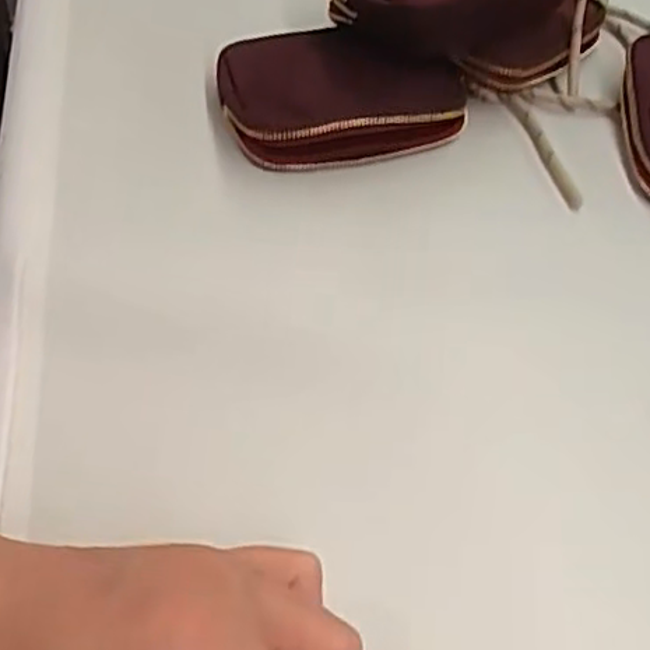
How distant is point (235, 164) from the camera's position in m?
0.422

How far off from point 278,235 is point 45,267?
100 millimetres

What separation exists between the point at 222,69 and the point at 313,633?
0.282 metres

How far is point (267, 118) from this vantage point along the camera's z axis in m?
0.401

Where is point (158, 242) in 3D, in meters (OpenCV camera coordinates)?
(-0.073, -0.037, 0.389)

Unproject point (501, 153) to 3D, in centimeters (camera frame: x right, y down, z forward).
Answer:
(8.7, -8.5, 43.2)

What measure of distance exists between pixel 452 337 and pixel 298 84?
154mm

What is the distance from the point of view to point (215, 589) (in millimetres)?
249

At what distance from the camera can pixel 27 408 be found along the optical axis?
33.5 centimetres

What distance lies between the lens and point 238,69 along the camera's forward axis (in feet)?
1.432

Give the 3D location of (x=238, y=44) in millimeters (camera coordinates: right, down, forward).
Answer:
(-44, -144, 444)

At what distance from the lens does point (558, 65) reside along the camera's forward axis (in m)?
0.457

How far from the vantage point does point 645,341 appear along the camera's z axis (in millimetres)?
368

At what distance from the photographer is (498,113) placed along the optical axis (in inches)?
17.98

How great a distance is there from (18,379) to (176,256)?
0.082m

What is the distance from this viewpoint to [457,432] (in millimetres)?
344
